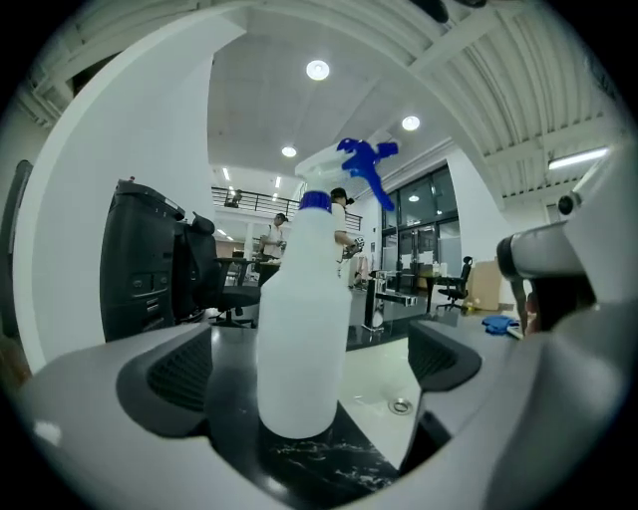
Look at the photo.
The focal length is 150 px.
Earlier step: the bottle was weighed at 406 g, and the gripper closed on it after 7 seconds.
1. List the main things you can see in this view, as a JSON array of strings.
["spray bottle", "sink", "countertop", "faucet", "office chairs", "people", "ceiling lights", "railing", "windows", "cardboard"]
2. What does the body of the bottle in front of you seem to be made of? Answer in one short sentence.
It seems to be made of translucent white plastic.
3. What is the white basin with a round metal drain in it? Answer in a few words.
A sink.
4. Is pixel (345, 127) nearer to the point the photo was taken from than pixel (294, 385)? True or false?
False
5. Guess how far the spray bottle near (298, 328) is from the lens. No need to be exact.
0.11 m
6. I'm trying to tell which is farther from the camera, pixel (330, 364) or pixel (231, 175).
Pixel (231, 175)
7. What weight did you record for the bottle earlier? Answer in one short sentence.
The bottle was weighed at 406 g.
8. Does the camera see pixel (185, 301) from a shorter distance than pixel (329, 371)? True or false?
False
